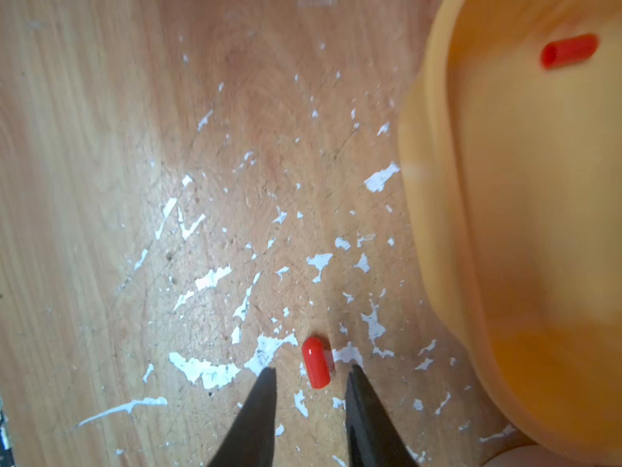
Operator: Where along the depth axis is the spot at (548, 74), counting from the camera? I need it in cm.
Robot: 14.4 centimeters
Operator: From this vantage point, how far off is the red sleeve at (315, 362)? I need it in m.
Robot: 0.146 meters
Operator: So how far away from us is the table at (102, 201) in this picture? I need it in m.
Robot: 0.148 meters
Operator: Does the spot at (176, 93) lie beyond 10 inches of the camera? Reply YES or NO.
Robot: NO
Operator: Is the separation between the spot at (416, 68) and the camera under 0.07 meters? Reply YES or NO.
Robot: NO
